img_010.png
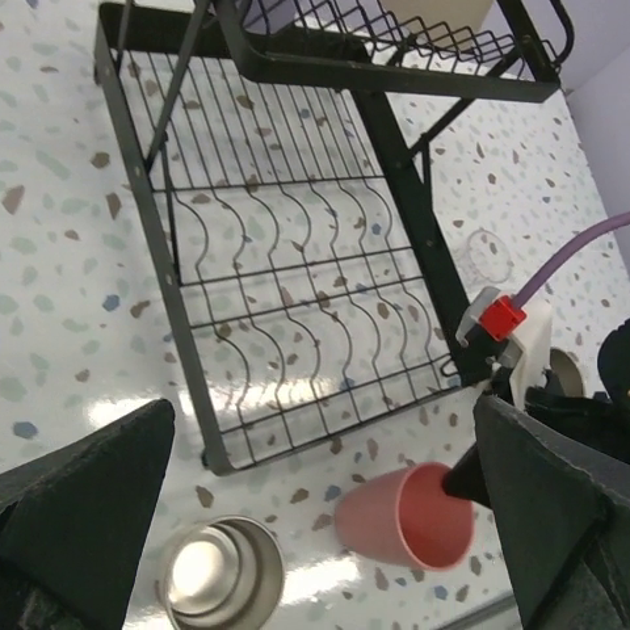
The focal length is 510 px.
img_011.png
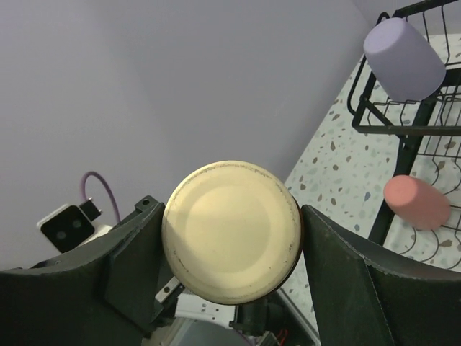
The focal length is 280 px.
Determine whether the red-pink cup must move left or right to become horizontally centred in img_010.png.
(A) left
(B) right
A
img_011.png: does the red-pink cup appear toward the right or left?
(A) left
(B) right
B
